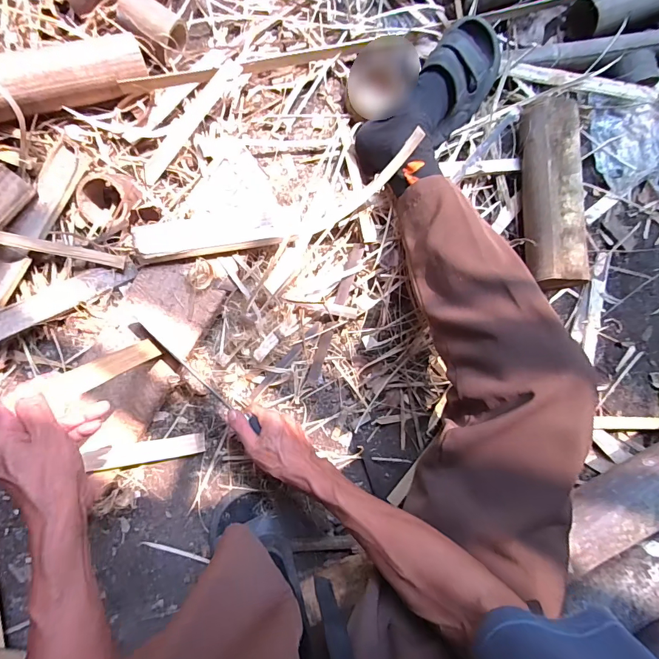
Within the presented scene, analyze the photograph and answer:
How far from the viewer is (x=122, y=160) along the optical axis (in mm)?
617

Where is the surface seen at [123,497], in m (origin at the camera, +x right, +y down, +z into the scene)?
(-0.295, 0.240, 0.567)

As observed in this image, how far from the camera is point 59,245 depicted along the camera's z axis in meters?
0.570

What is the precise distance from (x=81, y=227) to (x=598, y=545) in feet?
2.730

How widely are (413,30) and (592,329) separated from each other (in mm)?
570

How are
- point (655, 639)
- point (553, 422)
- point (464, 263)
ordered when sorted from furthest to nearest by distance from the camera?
point (655, 639) > point (464, 263) > point (553, 422)

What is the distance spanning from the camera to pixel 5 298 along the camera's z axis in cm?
57.9

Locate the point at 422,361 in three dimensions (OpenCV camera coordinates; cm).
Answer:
(15.5, 5.4, 66.0)

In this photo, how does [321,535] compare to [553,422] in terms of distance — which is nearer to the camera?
[553,422]

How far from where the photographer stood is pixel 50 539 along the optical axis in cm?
30.7

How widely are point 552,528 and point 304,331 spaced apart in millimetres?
391

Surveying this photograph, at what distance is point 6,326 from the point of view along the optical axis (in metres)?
0.551

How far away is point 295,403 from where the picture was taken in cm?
62.0

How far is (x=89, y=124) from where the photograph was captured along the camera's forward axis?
1.959 feet

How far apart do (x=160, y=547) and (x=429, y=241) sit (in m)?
0.580

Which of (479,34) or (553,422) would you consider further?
(479,34)

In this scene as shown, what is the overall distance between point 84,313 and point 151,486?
27.5 centimetres

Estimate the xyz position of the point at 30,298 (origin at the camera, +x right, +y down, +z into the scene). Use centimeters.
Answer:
(-43.7, -4.6, 57.9)

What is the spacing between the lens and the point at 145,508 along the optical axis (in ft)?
1.932

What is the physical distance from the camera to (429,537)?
392 mm

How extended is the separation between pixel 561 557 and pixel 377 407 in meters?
0.313

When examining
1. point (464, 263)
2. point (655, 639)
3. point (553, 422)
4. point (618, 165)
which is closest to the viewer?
point (553, 422)
